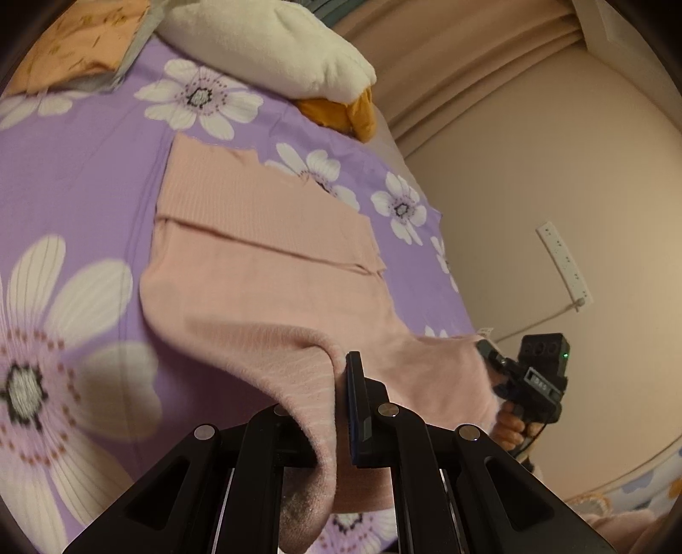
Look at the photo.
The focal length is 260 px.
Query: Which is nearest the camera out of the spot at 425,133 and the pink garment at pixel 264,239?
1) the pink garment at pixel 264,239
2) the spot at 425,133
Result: 1)
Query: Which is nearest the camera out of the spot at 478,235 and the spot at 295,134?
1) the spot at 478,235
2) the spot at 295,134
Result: 2)
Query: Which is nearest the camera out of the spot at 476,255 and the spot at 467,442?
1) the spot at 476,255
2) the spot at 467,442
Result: 2)
